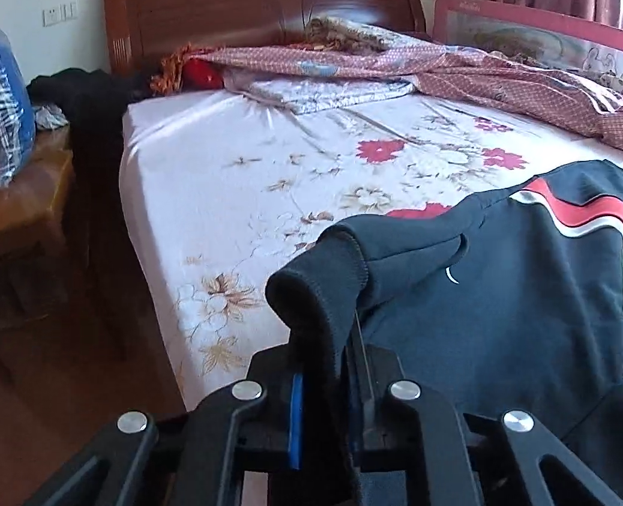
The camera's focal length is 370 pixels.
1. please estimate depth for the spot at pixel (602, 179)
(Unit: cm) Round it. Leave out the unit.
53
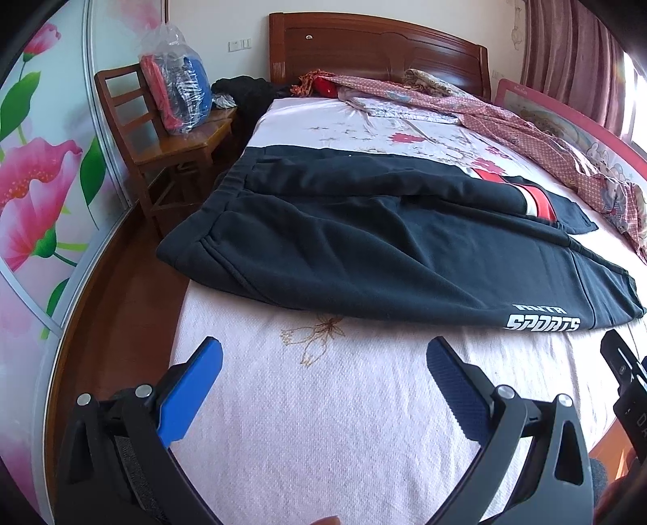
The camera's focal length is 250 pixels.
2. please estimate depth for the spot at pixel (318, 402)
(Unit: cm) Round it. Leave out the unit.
16
